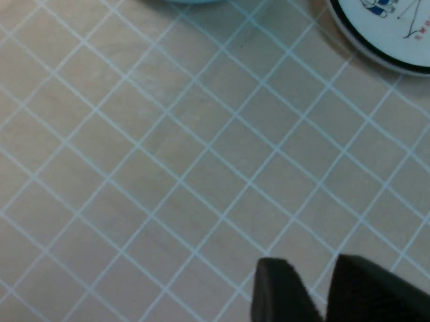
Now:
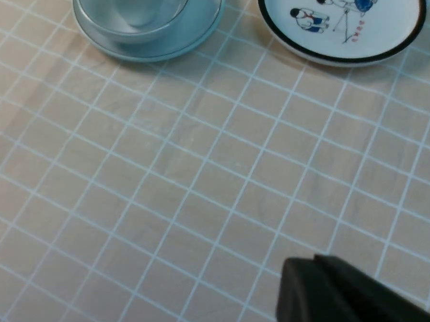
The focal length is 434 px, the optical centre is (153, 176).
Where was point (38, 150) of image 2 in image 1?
[4, 84]
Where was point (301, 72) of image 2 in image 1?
[346, 63]
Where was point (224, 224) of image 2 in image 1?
[209, 230]
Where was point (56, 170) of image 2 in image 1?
[23, 116]
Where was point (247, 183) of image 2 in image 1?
[247, 186]
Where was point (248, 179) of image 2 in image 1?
[250, 182]
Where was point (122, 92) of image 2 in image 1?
[126, 32]
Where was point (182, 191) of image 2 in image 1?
[172, 180]
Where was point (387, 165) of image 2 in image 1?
[405, 201]
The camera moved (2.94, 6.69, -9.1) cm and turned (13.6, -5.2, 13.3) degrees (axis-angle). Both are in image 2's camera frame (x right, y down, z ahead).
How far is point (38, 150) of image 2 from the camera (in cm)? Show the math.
Match in image 1: (4, 84)
Lens distortion: small
Without the rotation = (4, 84) rotated by (-13.6, 5.2, -13.3) degrees = (44, 219)
Shift in y = 219 − 150 = 69 px
Pixels from centre = 219 − 176 = 43 px
Depth = (focal length × move down − pixels from centre × move ahead) ÷ shift = (434 × 6.69 − 43 × (-9.1)) ÷ 69 = (2903.46 − (-391.3)) ÷ 69 = 3294.76 ÷ 69 = 47.8 cm
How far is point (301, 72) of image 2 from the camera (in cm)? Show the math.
Match in image 1: (346, 63)
Lens distortion: small
Without the rotation = (346, 63) rotated by (-13.6, 5.2, -13.3) degrees = (365, 120)
Shift in x = 365 − 301 = 64 px
Pixels from centre = 365 − 153 = 212 px
Depth = (focal length × move right − pixels from centre × move ahead) ÷ shift = (434 × 2.94 − 212 × (-9.1)) ÷ 64 = (1275.96 − (-1929.2)) ÷ 64 = 3205.16 ÷ 64 = 50.1 cm
